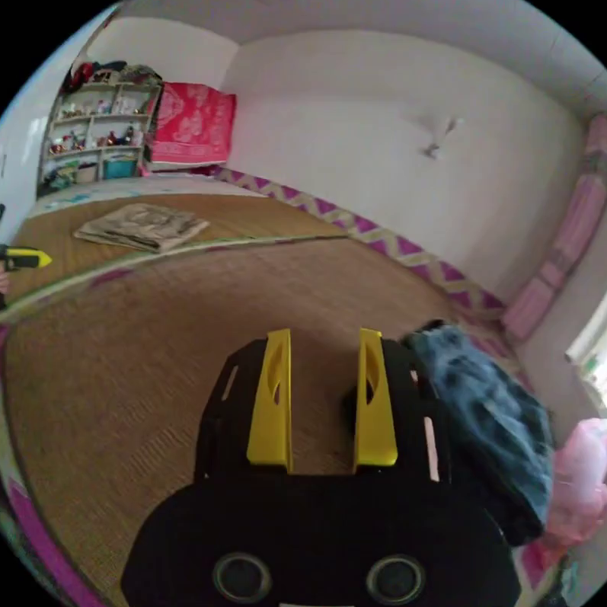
Point 139,278 is at a depth of 0.48 m.
The distance between the camera and point 169,272 comes out to 0.54 m.
Between point 453,230 and point 329,180, the lens is nearest to point 453,230.
Relative to the camera, point 299,158 sits at a depth of 1.80 m.
The depth of point 186,279 is 0.55 m.
The estimated depth of point 480,220 from the camera is 1.21 m.
A straight line from point 453,230 to point 139,278 would be 1.83 m long.
Point 329,180 and point 186,279 are 1.64 m apart.
